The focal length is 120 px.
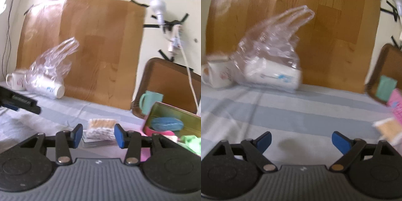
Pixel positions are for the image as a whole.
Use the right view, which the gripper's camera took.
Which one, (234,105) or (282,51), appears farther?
(282,51)

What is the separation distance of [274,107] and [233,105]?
9.7cm

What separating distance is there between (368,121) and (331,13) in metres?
0.392

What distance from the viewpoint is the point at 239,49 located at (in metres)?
0.294

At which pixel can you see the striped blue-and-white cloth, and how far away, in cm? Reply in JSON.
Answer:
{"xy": [285, 108], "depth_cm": 25.5}

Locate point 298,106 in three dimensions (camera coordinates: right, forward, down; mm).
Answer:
(-7, 269, 15)

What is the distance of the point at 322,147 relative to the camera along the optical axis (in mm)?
174

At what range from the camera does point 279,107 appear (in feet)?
0.837

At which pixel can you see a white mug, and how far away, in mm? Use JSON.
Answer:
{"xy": [217, 74], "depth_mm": 265}

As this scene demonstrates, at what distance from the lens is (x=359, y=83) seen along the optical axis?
482mm

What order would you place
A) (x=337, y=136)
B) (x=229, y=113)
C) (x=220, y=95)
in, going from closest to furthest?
(x=337, y=136) → (x=229, y=113) → (x=220, y=95)

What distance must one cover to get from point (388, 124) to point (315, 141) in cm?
17.1

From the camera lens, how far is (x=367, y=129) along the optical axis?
0.228 meters

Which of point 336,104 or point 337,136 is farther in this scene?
point 336,104

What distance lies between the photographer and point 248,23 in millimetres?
349

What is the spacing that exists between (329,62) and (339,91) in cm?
12.5

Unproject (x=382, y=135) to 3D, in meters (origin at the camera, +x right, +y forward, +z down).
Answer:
(0.188, 0.210, 0.080)

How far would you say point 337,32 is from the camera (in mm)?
373

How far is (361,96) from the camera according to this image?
414 millimetres
